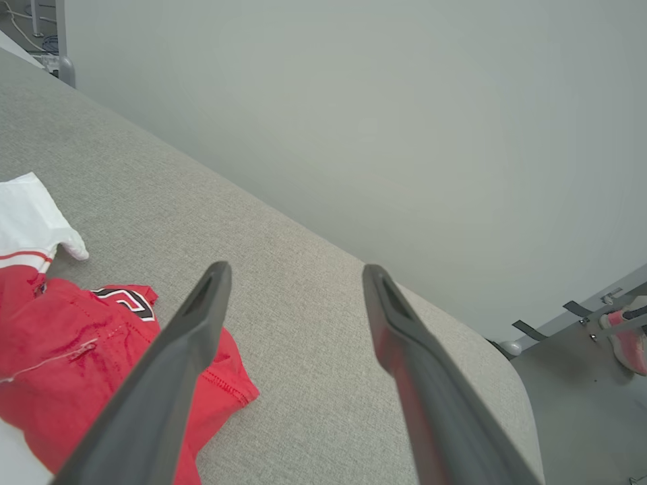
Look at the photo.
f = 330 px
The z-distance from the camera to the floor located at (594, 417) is 1.124 metres.
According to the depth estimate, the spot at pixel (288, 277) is 0.384 metres from the camera.
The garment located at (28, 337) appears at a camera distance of 0.155 metres.
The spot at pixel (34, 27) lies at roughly 1.104 metres from the camera.
